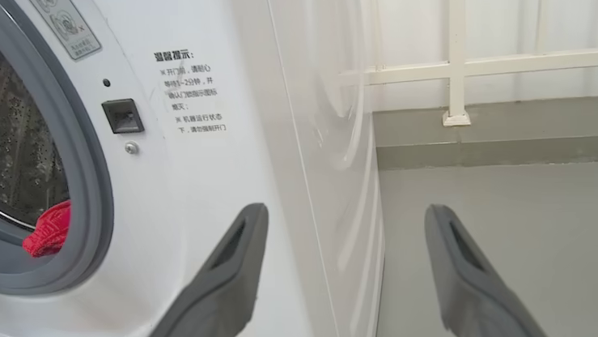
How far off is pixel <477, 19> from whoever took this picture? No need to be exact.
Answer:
About 107 cm from the camera.
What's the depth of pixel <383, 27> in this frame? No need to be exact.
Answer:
I'd estimate 113 cm.
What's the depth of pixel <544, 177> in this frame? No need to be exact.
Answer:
Maybe 93 cm.
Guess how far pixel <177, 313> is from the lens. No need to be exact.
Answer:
About 7 cm.
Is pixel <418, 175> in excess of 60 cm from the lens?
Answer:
yep
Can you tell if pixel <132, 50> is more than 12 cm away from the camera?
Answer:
yep
